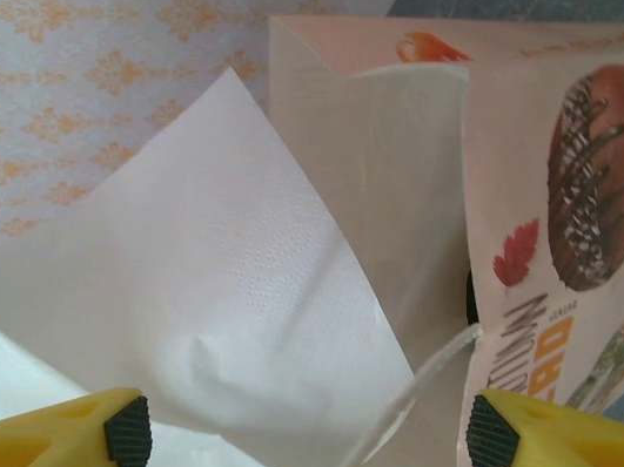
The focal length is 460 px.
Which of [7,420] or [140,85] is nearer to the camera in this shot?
[7,420]

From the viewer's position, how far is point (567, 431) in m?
0.071

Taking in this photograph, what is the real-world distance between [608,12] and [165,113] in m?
0.427

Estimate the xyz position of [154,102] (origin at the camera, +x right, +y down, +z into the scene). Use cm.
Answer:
(-17.2, -14.3, 50.0)

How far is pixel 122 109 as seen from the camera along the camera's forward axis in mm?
491

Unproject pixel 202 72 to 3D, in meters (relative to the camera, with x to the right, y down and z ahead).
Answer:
(-0.116, -0.172, 0.486)

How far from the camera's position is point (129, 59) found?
43.3 cm

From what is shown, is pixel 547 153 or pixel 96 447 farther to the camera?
pixel 547 153

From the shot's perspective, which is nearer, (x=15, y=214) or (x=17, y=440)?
(x=17, y=440)

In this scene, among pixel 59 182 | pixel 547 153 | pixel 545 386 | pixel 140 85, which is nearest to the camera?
pixel 547 153

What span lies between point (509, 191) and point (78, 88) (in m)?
0.442

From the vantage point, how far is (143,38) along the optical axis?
41.6 centimetres

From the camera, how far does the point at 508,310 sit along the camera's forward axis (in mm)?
136

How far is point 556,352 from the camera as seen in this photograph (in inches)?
6.23

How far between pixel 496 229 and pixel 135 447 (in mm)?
102

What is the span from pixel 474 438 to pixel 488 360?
50 millimetres

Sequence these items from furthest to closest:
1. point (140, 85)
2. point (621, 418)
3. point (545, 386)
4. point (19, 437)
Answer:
point (140, 85) > point (621, 418) > point (545, 386) > point (19, 437)

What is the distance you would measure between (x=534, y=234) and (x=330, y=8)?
1.351 ft

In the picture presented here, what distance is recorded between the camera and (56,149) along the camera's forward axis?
1.664 feet

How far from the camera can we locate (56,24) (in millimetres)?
372

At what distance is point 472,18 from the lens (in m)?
0.416

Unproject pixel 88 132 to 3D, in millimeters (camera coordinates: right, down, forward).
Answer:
(-246, -112, 502)

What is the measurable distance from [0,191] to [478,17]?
55.2 centimetres
